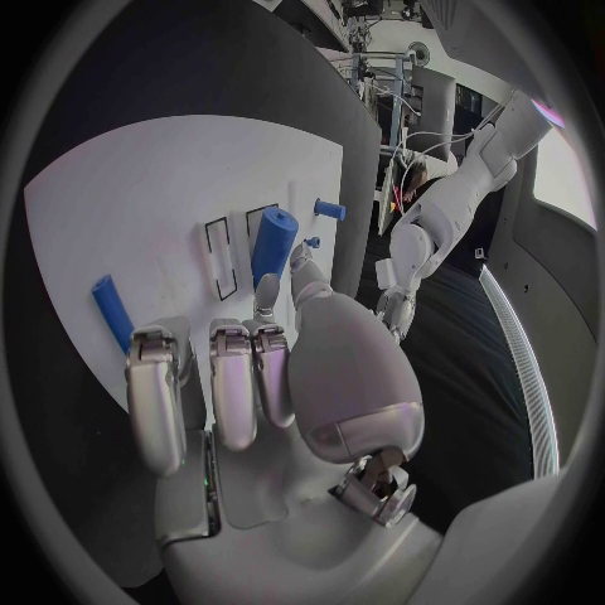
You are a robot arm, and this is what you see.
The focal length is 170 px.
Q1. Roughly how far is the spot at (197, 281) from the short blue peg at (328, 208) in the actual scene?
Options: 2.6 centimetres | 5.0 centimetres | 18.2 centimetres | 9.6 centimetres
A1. 18.2 centimetres

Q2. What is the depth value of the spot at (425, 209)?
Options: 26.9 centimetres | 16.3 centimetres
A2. 26.9 centimetres

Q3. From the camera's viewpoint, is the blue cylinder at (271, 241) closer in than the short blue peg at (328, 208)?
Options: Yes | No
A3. Yes

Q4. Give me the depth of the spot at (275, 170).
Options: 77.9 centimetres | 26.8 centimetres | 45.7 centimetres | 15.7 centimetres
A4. 15.7 centimetres

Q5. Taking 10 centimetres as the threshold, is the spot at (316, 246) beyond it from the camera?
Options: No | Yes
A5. Yes

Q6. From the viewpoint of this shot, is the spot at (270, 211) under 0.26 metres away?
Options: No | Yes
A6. Yes

